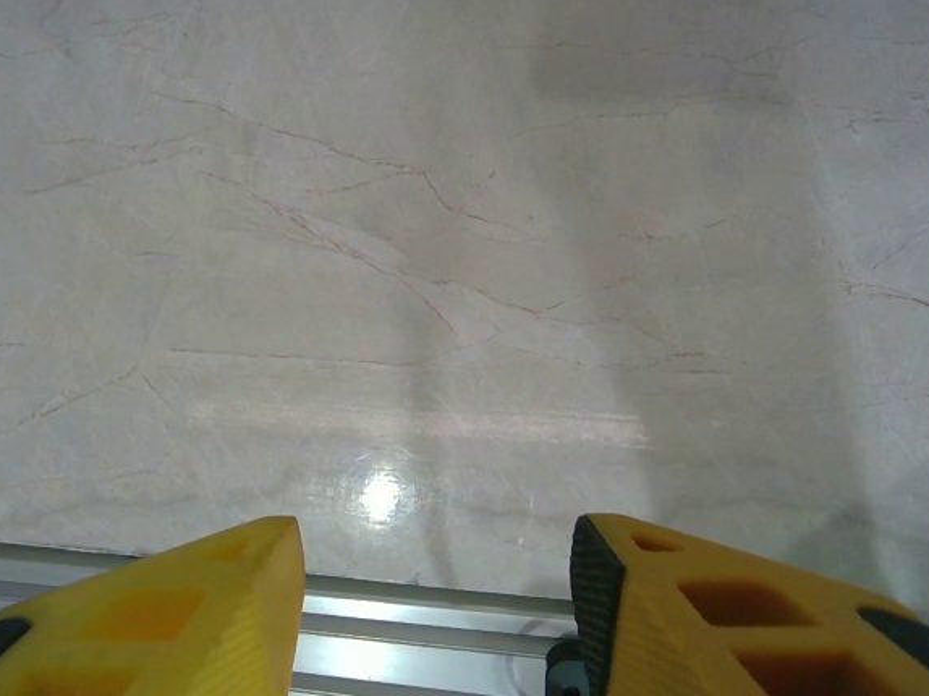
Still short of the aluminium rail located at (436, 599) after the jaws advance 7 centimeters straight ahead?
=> Yes
